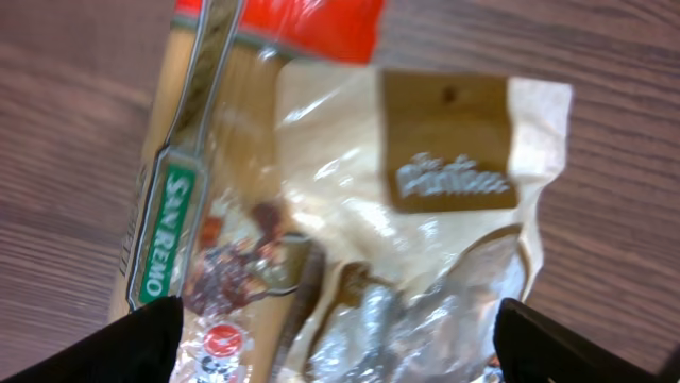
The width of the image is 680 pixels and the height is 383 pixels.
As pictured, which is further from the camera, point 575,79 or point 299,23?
point 575,79

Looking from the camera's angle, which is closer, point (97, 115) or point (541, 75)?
point (97, 115)

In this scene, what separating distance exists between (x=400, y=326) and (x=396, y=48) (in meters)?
0.14

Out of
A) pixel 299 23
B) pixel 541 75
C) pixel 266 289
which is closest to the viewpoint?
pixel 299 23

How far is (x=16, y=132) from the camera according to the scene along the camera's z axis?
15.8 cm

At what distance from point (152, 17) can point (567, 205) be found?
242 millimetres

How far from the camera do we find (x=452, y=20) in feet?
0.56

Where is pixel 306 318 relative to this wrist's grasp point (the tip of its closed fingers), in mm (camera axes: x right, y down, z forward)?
(-14, 26, 68)

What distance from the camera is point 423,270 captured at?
15.9cm

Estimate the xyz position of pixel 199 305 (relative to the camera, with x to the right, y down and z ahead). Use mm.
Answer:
(-59, 50, 148)

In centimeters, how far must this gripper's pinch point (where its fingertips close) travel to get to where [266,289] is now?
6.7

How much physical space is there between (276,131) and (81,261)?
0.13 m

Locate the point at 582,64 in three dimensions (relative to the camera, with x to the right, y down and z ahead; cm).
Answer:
(13.3, -6.8, 18.5)

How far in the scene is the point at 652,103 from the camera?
195 mm

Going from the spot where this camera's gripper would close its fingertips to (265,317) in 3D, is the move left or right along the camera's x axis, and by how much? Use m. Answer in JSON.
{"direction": "left", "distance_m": 0.033}

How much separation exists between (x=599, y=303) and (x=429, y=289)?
5.60 inches

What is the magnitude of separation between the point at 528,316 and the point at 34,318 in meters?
0.23

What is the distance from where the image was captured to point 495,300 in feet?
0.55

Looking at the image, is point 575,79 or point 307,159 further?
point 575,79

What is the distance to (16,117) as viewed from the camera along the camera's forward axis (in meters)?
0.16

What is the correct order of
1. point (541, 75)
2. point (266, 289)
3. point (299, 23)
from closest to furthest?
point (299, 23)
point (266, 289)
point (541, 75)

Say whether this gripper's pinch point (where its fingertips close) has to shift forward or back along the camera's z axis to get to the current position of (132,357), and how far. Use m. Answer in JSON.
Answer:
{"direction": "back", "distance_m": 0.021}

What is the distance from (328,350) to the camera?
0.16 metres

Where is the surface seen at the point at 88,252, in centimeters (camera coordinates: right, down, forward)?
(-12.6, 3.2, 17.4)

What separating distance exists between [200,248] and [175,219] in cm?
1.5

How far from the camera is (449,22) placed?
17.1 centimetres

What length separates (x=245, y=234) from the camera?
146mm
